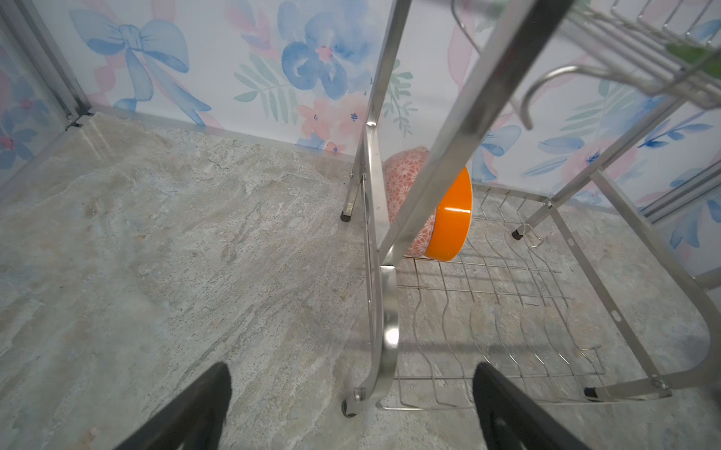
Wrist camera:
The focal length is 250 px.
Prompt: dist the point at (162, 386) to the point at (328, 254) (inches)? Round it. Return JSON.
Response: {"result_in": 8}

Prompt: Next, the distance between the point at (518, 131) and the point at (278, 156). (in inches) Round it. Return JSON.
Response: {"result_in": 17}

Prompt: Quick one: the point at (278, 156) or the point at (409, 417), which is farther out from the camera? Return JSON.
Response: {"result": "point at (278, 156)"}

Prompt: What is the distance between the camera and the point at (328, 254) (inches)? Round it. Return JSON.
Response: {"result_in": 14}

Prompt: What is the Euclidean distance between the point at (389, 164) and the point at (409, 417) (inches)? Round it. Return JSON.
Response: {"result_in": 10}

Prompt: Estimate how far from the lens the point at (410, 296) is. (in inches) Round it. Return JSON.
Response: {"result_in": 13}

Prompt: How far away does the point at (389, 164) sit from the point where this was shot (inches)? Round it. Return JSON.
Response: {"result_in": 10}

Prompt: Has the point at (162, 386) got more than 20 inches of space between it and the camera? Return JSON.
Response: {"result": false}

